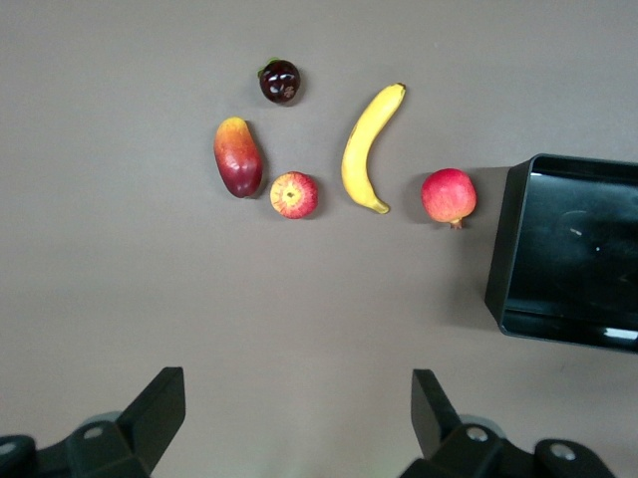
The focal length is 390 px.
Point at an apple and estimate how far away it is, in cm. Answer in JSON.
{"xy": [293, 191], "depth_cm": 56.3}
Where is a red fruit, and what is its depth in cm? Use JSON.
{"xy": [449, 193], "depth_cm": 52.9}
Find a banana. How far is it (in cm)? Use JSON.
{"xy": [389, 99], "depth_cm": 55.2}
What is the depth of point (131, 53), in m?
0.62
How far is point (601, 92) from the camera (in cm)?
55.3
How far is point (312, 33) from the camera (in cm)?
58.8
